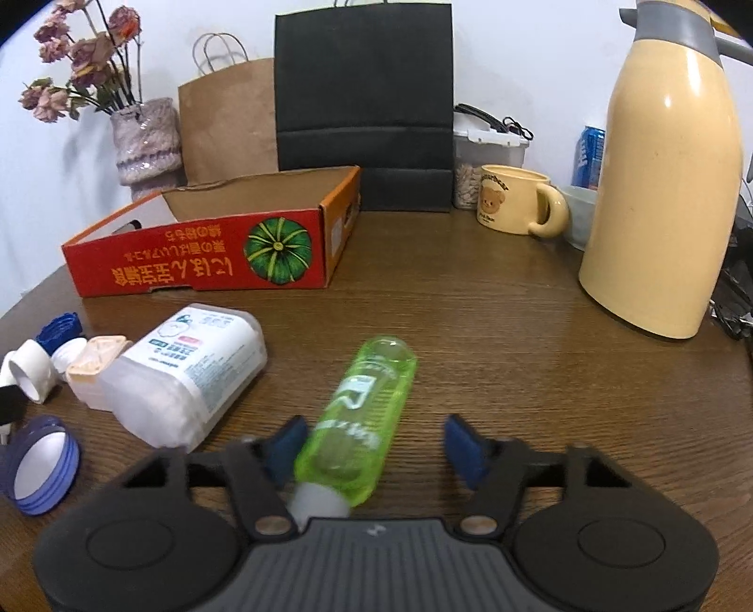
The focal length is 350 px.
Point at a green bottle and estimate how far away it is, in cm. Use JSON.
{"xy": [338, 466], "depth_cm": 11.1}
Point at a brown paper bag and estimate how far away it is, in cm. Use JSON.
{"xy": [228, 134], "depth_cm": 46.7}
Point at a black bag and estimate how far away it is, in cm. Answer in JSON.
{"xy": [362, 77], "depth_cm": 37.9}
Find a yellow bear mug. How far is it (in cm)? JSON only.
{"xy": [518, 200], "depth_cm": 38.3}
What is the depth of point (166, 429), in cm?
13.2
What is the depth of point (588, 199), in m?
0.40
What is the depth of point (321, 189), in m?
0.45
